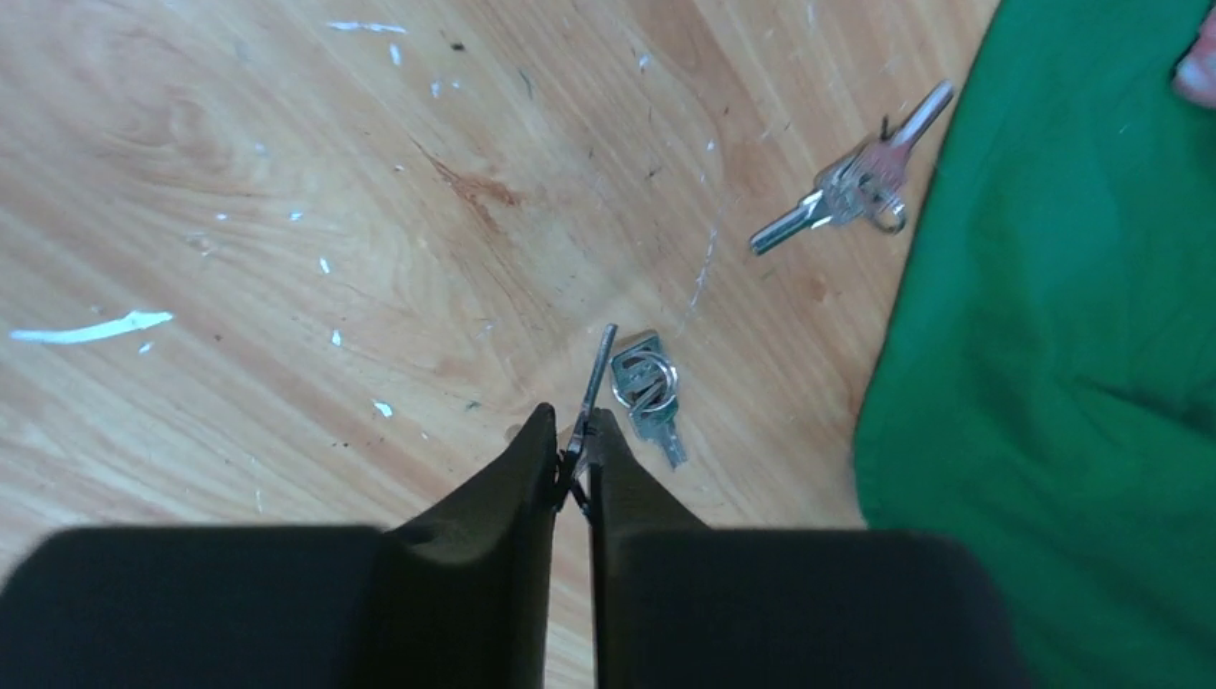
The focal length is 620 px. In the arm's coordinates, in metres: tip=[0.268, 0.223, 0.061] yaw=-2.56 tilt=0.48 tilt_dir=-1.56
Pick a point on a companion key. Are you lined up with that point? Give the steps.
Companion key: pixel (648, 396)
Where the gripper would land: (544, 344)
Offset right in the image ≈ 0.033 m
Offset up in the image ≈ -0.023 m
Image right, in the arm's axes = (cos(yaw), sin(yaw)) = (cos(-2.56), sin(-2.56)) = (-0.836, -0.549)
Image up, in the arm's axes = (-sin(yaw), cos(yaw)) = (0.549, -0.836)
Move = offset right × image right + offset up × image up = 0.033 × (-0.836, -0.549) + (-0.023) × (0.549, -0.836) = (-0.040, 0.001) m
New position = tip + move = (0.268, 0.223) + (-0.040, 0.001) = (0.228, 0.224) m
Distance to move = √((-0.040)² + 0.001²) = 0.040 m
Lined up (within 0.02 m)? 0.040 ≥ 0.02, so no
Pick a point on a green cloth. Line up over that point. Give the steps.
Green cloth: pixel (1060, 359)
Where the gripper would land: (544, 344)
Offset right in the image ≈ 0.196 m
Offset up in the image ≈ -0.026 m
Image right, in the arm's axes = (cos(yaw), sin(yaw)) = (cos(-2.56), sin(-2.56)) = (-0.836, -0.549)
Image up, in the arm's axes = (-sin(yaw), cos(yaw)) = (0.549, -0.836)
Move = offset right × image right + offset up × image up = 0.196 × (-0.836, -0.549) + (-0.026) × (0.549, -0.836) = (-0.178, -0.086) m
New position = tip + move = (0.268, 0.223) + (-0.178, -0.086) = (0.090, 0.137) m
Distance to move = √((-0.178)² + (-0.086)²) = 0.198 m
Lined up already (within 0.02 m)? 0.198 ≥ 0.02, so no
